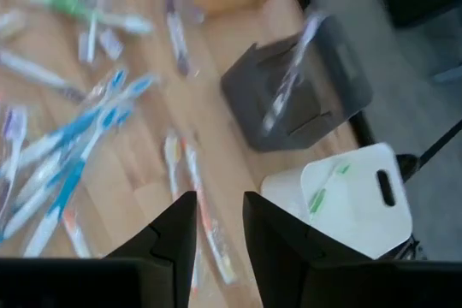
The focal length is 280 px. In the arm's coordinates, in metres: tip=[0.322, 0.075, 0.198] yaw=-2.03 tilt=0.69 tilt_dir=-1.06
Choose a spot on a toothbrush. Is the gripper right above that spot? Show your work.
Toothbrush: at (14, 133)
Where the gripper would land: (120, 207)
Error right in the picture ≈ -0.101 m
Error up in the picture ≈ 0.064 m
Picture right, in the arm's axes = (cos(yaw), sin(yaw)) = (cos(-2.03), sin(-2.03)) = (-0.443, -0.896)
Picture up, in the arm's axes = (-sin(yaw), cos(yaw)) = (0.896, -0.443)
Move = error right × picture right + error up × picture up = -0.101 × (-0.443, -0.896) + 0.064 × (0.896, -0.443) = (0.102, 0.062) m
Goal = tip + move = (0.322, 0.075) + (0.102, 0.062) = (0.424, 0.137) m
Distance to move = √(0.102² + 0.062²) = 0.119 m
Lined up (within 0.02 m)? 0.119 ≥ 0.02, so no
